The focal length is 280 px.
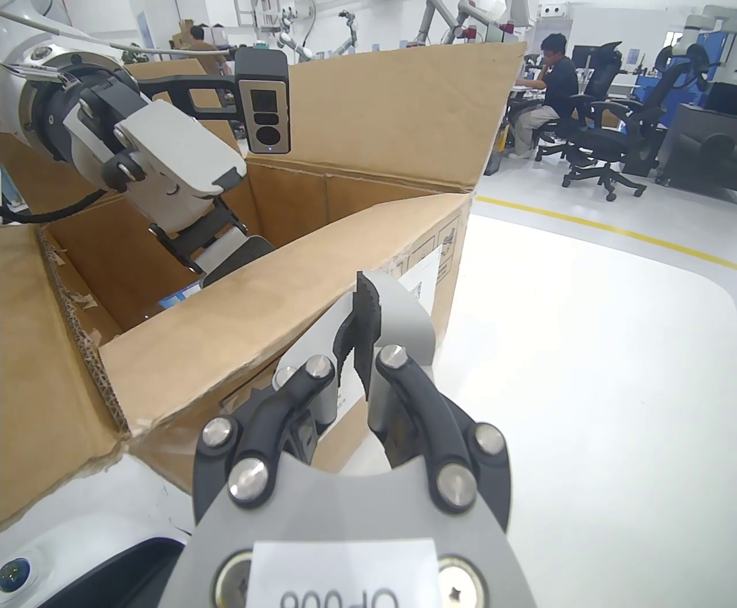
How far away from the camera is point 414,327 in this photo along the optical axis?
97 mm

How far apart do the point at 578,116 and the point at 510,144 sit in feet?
2.077

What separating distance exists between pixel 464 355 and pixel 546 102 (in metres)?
3.452

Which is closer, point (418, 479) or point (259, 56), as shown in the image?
point (418, 479)

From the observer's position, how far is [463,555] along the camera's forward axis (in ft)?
0.156

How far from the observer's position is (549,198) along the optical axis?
6.833 ft

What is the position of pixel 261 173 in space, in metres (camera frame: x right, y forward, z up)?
(-0.120, 0.350, 0.155)

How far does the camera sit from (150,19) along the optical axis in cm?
397.2

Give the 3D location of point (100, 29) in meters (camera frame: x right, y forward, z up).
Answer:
(-4.046, 3.896, 4.267)

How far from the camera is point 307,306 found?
0.412 feet

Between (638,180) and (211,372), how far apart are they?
3.492 meters

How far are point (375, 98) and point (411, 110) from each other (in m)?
0.042

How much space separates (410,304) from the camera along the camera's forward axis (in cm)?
10.2

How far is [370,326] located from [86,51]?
0.218 meters

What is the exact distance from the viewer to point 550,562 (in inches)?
6.20

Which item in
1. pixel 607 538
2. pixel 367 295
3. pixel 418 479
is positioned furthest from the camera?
pixel 607 538

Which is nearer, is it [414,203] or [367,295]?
[367,295]

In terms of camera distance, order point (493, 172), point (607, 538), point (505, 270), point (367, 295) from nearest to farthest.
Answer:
point (367, 295) → point (607, 538) → point (505, 270) → point (493, 172)

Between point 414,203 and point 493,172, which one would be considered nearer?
point 414,203

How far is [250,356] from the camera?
10.6 centimetres

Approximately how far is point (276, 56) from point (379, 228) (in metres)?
0.136

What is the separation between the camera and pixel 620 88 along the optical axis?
3435mm

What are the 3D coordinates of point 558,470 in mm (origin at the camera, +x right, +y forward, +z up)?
(156, 199, -133)
